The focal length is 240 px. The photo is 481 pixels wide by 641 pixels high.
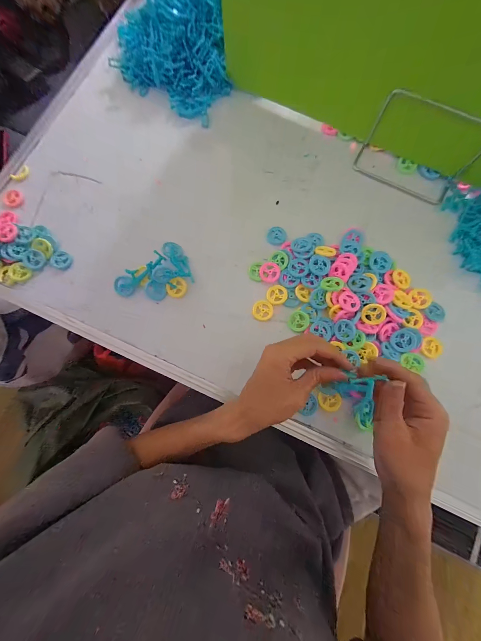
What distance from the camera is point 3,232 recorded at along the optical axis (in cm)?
35.0

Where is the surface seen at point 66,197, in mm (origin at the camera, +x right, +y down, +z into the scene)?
(-280, -198, 380)

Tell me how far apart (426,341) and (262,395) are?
0.843 feet

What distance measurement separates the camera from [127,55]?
417mm

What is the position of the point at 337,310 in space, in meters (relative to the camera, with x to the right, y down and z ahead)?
(0.133, -0.013, 0.324)

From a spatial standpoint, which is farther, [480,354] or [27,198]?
[27,198]

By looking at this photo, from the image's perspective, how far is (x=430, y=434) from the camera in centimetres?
21.1

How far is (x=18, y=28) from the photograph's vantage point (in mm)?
678

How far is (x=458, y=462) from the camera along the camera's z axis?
31.1 centimetres

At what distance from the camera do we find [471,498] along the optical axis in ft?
0.966

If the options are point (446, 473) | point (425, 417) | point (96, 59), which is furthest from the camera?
point (96, 59)

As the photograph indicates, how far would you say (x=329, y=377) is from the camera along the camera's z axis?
237 millimetres

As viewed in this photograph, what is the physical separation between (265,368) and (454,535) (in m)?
1.000

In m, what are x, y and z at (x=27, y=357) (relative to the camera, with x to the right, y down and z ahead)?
(-0.488, 0.085, 0.542)

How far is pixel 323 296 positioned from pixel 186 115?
39.2 centimetres

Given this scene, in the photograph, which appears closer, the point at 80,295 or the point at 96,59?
the point at 80,295

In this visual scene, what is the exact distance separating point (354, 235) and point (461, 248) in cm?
15.8

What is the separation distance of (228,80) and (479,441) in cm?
66.0

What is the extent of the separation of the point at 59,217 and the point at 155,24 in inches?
13.63

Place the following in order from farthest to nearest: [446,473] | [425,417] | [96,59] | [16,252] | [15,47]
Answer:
[15,47], [96,59], [16,252], [446,473], [425,417]

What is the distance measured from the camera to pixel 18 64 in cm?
70.1

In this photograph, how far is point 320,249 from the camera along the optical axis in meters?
0.345

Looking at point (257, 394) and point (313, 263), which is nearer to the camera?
point (257, 394)
